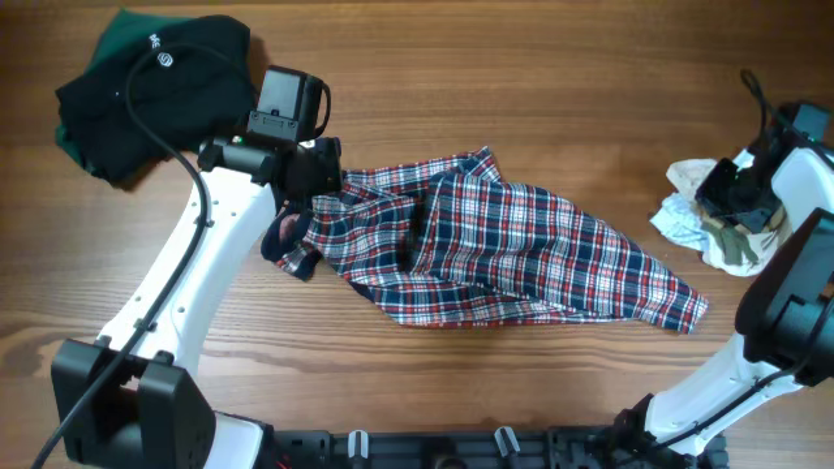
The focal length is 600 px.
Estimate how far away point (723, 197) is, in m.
0.82
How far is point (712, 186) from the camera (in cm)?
83.8
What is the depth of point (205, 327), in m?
0.47
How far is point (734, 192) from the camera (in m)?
0.79
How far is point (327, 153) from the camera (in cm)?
71.0
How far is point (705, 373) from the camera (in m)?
0.60
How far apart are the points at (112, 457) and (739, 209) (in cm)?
78.2
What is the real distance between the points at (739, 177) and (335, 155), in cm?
53.0
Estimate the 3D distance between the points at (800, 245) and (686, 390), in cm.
21.3
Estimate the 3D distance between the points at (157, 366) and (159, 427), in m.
0.04
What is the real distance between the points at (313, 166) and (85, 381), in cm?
34.0
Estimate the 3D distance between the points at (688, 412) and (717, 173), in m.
0.38
